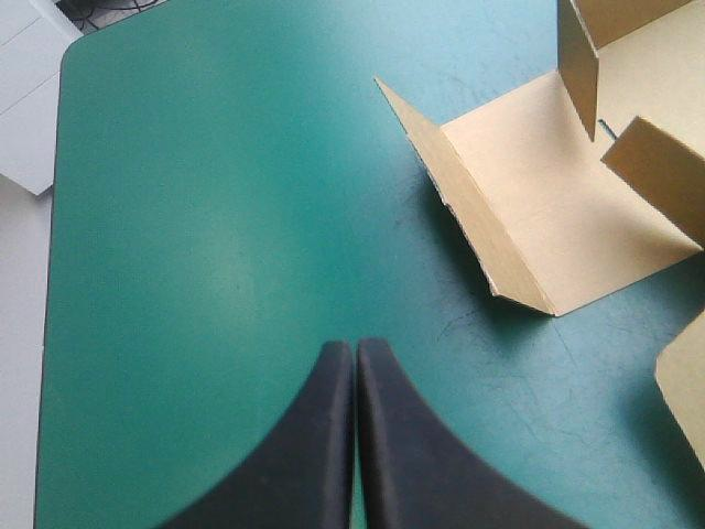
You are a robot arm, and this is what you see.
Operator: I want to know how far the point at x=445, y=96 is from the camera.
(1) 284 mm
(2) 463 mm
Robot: 2
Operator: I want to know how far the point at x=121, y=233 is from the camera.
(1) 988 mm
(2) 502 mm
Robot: 2
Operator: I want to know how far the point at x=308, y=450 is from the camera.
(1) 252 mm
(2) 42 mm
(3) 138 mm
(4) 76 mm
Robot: 4
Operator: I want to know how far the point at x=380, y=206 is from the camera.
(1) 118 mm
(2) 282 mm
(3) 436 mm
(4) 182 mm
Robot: 3
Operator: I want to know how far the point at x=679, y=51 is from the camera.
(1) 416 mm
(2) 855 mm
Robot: 1
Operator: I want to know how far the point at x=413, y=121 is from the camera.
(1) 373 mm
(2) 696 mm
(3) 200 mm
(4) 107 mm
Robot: 1
